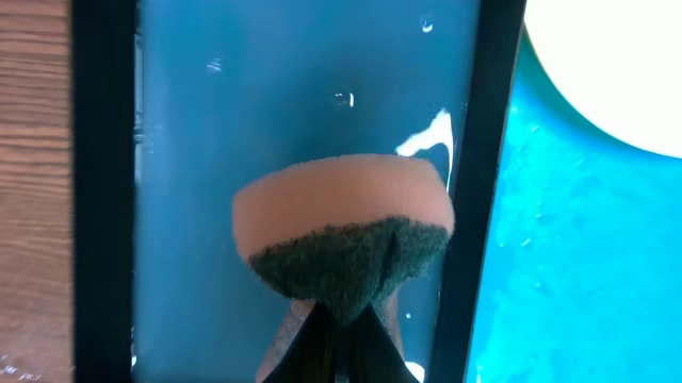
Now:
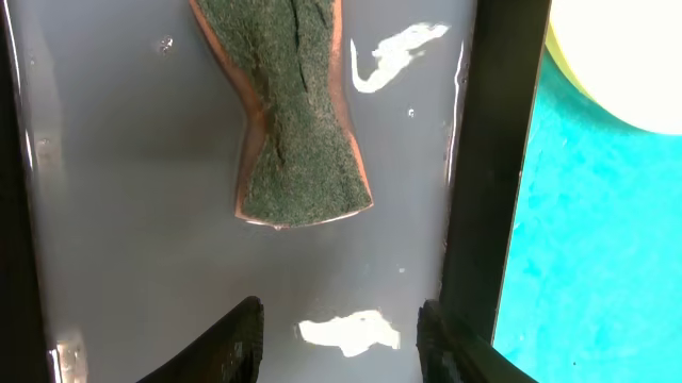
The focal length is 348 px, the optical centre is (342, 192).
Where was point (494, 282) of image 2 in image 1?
[475, 282]
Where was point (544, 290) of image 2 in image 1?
[557, 313]
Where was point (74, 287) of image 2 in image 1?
[152, 247]
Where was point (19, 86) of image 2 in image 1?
[137, 104]
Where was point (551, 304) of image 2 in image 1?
[566, 329]
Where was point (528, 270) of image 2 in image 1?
[538, 289]
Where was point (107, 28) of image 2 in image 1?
[192, 64]
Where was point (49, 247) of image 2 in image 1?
[140, 215]
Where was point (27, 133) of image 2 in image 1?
[137, 135]
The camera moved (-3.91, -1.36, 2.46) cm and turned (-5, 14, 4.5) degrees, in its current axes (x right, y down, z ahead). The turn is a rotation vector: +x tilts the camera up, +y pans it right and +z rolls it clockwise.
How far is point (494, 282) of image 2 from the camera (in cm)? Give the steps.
Match in image 1: (475, 282)
Lens distortion: small
Corrected for the turn = (475, 282) rotated by (5, -14, -4.5) degrees = (388, 239)
Shift in x = 388 - 494 = -106 px
Pixels from centre = 388 - 342 = 46 px
Depth = (focal length * move right - pixels from centre * move ahead) / shift = (348 * (-3.91) - 46 * 2.46) / (-106) = (-1360.68 - 113.16) / (-106) = -1473.84 / (-106) = 13.9 cm
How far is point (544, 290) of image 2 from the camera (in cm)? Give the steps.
Match in image 1: (557, 313)
Lens distortion: small
Corrected for the turn = (557, 313) rotated by (5, -14, -4.5) degrees = (456, 257)
Shift in x = 456 - 544 = -88 px
Pixels from centre = 456 - 342 = 114 px
Depth = (focal length * move right - pixels from centre * move ahead) / shift = (348 * (-3.91) - 114 * 2.46) / (-88) = (-1360.68 - 280.44) / (-88) = -1641.12 / (-88) = 18.6 cm
